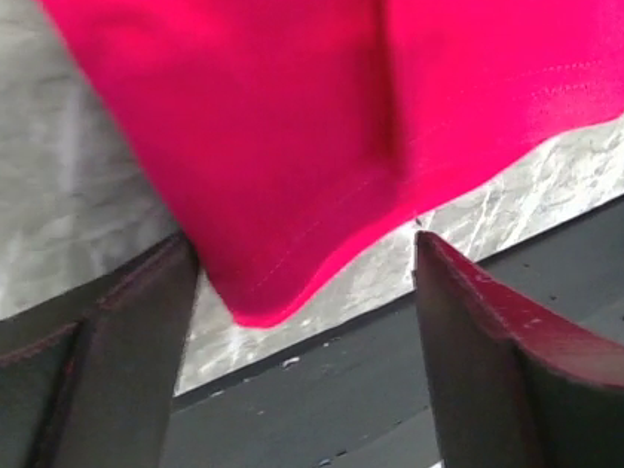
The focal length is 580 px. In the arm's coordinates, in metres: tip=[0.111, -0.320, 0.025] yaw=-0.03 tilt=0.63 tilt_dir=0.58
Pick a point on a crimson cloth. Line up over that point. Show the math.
Crimson cloth: pixel (330, 15)
Spot straight below the gripper: (299, 236)
Error right in the picture ≈ 0.012 m
Error up in the picture ≈ 0.055 m
Picture right, in the arm's axes = (cos(yaw), sin(yaw)) = (cos(-0.03), sin(-0.03)) = (1.000, -0.030)
Picture up, in the arm's axes = (-sin(yaw), cos(yaw)) = (0.030, 1.000)
Move = error right · picture right + error up · picture up = 0.012 · (1.000, -0.030) + 0.055 · (0.030, 1.000) = (0.014, 0.055) m
Target = tip + move = (0.111, -0.320) + (0.014, 0.055) = (0.125, -0.265) m
Length of the move = √(0.014² + 0.055²) = 0.057 m
Lined up already (within 0.02 m)? 0.057 ≥ 0.02, so no
